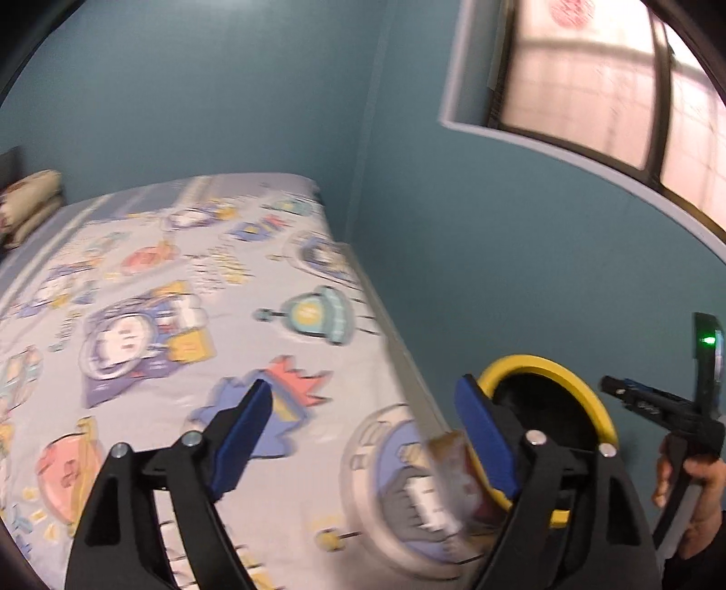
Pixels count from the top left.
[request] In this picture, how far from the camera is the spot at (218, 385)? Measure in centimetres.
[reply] 34.2 centimetres
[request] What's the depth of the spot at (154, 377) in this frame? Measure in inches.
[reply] 12.7 inches
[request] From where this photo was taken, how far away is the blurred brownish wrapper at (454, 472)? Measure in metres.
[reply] 0.340 metres
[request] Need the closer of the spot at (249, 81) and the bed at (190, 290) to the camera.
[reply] the bed at (190, 290)
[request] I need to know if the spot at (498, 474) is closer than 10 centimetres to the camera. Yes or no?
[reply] yes
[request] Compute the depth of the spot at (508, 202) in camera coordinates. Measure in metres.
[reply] 0.568 metres
